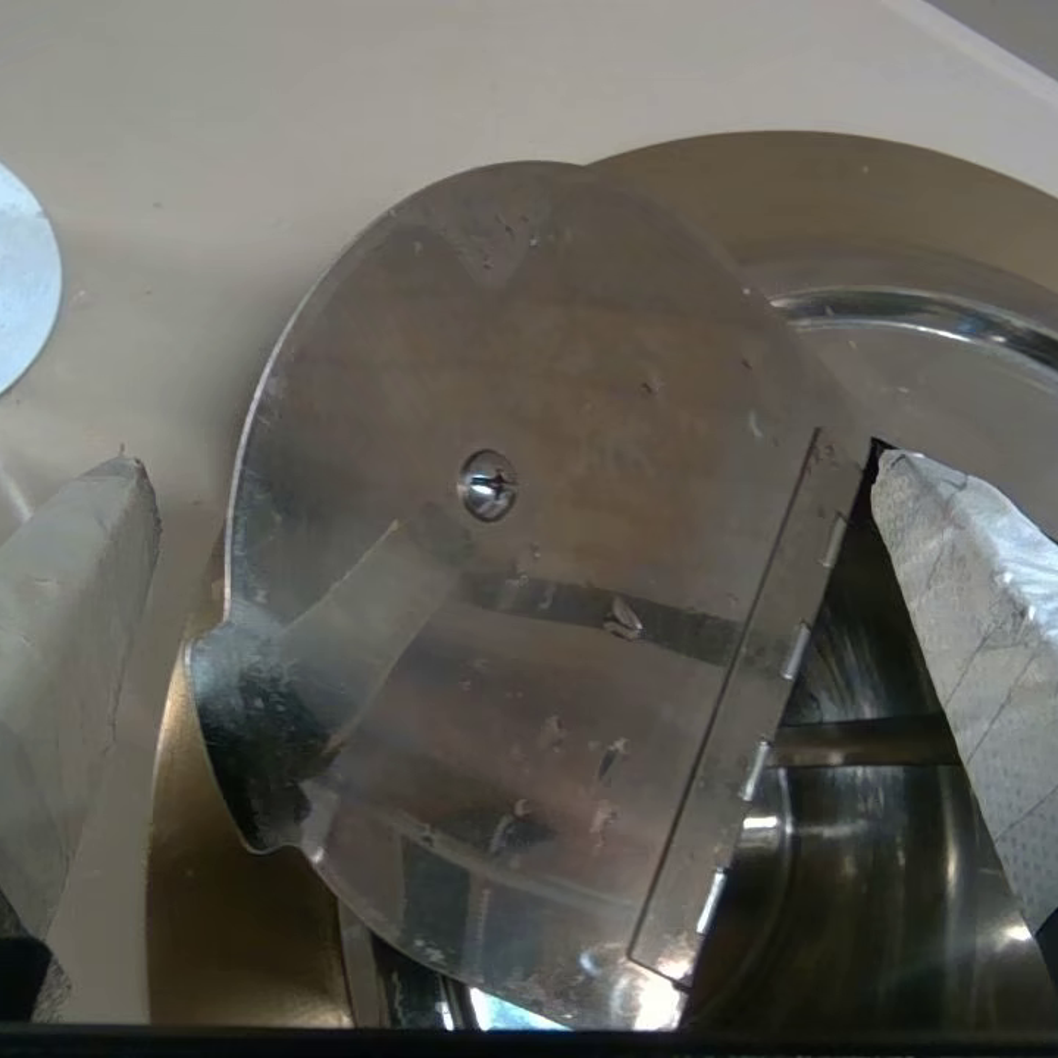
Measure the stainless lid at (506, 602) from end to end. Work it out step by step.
Real span ≈ 13.1 cm
Edge pixels: (378, 935), (661, 205)
Apparent span = √((661 - 378)² + (935 - 205)²) = 783 px
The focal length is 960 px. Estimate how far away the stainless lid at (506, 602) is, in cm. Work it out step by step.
Depth = focal length · real span / apparent span = 960 · 13.1 / 783 = 16.1 cm
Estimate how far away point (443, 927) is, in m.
0.146
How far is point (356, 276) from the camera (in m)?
0.138
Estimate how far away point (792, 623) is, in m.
0.189
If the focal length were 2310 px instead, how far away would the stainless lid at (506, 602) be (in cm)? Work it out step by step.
Depth = focal length · real span / apparent span = 2310 · 13.1 / 783 = 38.6 cm
